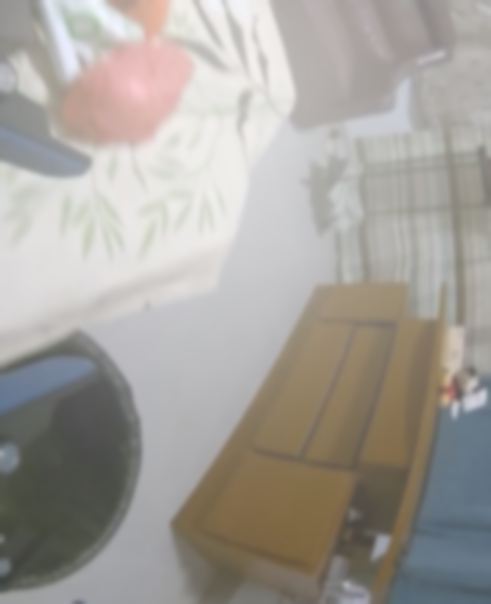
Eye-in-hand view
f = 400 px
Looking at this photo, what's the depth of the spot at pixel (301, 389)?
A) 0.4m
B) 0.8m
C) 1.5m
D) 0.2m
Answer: C
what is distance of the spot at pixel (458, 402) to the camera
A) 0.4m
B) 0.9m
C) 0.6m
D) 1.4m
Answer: D
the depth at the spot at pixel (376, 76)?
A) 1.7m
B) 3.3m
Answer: A
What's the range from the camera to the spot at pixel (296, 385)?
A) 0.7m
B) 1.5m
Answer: B
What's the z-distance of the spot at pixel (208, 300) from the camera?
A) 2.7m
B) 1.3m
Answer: B
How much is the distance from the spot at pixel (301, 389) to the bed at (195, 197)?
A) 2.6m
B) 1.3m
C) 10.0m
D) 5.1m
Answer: B
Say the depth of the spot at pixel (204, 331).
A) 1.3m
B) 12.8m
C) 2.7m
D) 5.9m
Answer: A
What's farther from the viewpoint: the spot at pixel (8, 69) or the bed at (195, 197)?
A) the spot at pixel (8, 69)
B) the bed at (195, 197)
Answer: B
